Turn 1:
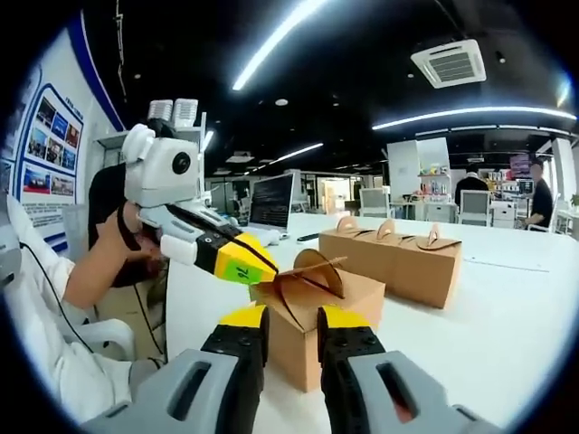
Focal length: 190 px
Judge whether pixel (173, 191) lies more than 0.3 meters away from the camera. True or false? false
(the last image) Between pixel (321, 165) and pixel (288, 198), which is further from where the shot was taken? pixel (321, 165)
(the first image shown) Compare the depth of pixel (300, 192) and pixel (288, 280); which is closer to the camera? pixel (288, 280)
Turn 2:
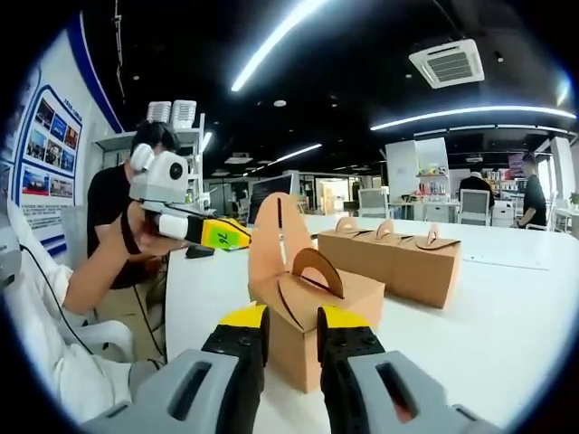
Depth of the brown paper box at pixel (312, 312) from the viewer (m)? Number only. 0.13
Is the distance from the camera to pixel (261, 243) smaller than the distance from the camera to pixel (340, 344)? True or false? false
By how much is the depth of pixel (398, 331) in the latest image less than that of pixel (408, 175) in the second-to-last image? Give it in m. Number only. 4.20
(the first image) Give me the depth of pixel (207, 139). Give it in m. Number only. 3.81
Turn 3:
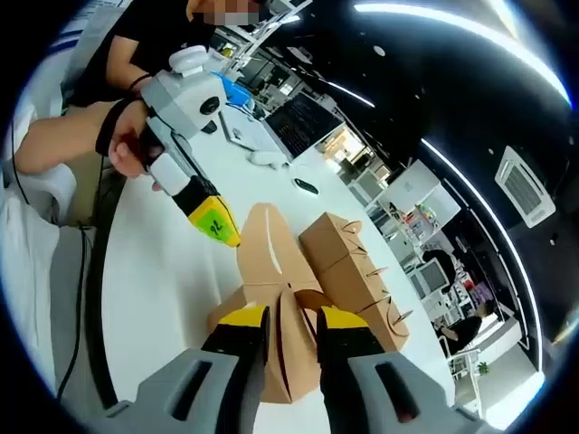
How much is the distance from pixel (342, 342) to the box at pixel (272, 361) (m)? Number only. 0.06
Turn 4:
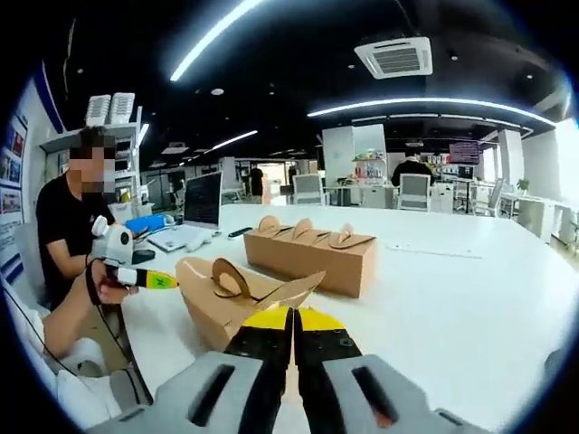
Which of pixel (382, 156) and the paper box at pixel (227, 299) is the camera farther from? pixel (382, 156)
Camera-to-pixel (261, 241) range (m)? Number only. 0.42
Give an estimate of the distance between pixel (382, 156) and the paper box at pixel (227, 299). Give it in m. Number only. 3.99
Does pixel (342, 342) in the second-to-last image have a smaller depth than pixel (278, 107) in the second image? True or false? true
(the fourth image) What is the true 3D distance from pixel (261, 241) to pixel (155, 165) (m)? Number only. 5.90
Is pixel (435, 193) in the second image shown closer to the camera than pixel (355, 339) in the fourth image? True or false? false
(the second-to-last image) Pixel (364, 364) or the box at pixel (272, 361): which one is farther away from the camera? box at pixel (272, 361)
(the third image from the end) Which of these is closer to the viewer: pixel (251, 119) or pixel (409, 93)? pixel (409, 93)
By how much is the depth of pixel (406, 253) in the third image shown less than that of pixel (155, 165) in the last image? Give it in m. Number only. 1.78
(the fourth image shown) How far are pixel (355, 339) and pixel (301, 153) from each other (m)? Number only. 5.44
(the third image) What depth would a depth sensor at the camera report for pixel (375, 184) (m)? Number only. 2.53
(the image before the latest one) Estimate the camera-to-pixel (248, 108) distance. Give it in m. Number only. 0.94
